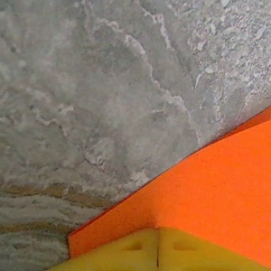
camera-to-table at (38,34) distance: 5.4 centimeters
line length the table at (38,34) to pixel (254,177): 8.9 centimeters
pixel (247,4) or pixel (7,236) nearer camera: Pixel (7,236)
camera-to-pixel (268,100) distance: 12.2 centimeters
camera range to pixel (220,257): 7.4 centimeters
